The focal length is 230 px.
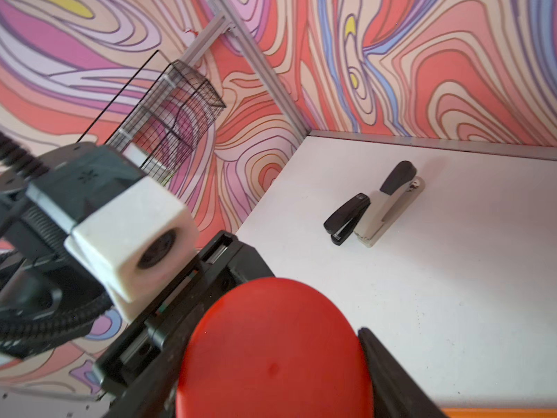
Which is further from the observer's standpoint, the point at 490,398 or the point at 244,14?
the point at 244,14

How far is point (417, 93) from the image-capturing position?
44.1 centimetres

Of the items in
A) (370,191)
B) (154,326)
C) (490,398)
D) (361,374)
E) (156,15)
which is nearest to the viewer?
(361,374)

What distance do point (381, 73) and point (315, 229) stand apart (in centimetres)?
32.4

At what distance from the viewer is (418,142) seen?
500 millimetres

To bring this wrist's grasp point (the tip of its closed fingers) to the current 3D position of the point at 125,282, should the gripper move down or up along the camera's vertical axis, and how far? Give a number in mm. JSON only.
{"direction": "up", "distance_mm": 27}

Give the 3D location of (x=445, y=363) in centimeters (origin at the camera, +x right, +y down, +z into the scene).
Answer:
(20.5, 17.7, 28.8)

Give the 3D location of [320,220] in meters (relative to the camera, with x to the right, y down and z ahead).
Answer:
(0.096, 0.025, 0.539)

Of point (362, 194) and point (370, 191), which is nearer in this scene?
point (362, 194)

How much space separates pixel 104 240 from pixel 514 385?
0.39 m

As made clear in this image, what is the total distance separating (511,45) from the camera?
0.31 m

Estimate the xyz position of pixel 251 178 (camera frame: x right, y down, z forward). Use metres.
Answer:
(-0.090, -0.093, 0.777)

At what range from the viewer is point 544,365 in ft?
0.80

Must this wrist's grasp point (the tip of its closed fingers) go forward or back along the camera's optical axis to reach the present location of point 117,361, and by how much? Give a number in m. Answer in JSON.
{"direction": "forward", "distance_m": 0.033}

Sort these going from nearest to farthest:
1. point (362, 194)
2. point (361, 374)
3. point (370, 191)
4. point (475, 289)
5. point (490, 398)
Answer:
point (361, 374)
point (490, 398)
point (475, 289)
point (362, 194)
point (370, 191)

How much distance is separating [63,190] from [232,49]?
69.0 centimetres

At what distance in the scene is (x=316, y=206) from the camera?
573 mm

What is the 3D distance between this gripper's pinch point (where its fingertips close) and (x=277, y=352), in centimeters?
2.0

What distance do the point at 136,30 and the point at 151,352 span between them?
0.65 metres

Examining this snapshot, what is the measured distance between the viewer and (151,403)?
69 mm

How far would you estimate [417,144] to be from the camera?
497 mm

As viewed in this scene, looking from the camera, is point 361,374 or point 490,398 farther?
point 490,398

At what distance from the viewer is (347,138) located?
65.5 centimetres

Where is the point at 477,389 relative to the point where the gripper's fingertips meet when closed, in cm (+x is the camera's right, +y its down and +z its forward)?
(22.2, 13.7, 16.7)

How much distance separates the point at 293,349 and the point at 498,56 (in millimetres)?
454

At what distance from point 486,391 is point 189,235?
13.92 inches

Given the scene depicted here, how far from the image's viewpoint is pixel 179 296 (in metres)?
0.14
